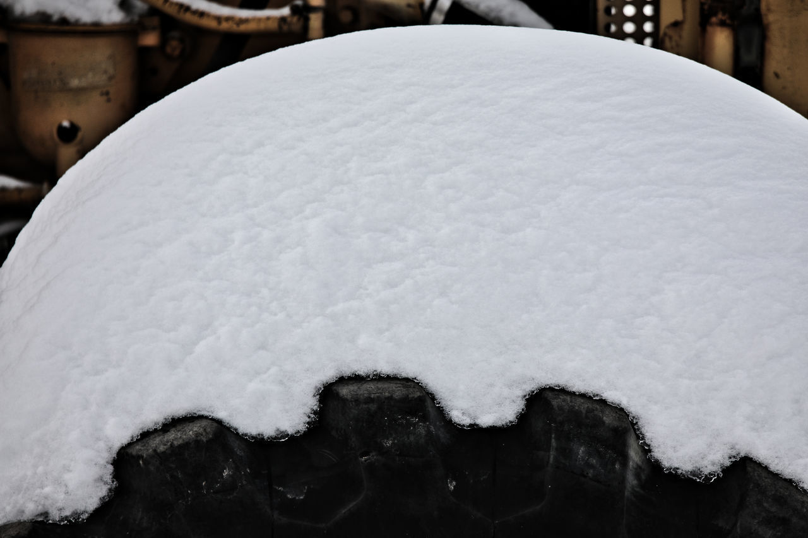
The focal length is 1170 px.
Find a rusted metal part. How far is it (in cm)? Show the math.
Position in the image: (71, 86)
Endpoints: (31, 155), (104, 26)
Size in the image = sqrt((104 - 31)**2 + (155 - 26)**2) = 148 px
True size ~ 24.0 cm
Depth = focal length * true size / size in the image = 1170 * 24.0 / 148 = 189.7 cm
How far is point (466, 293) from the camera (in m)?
1.15
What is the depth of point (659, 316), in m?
1.13
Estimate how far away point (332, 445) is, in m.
1.14
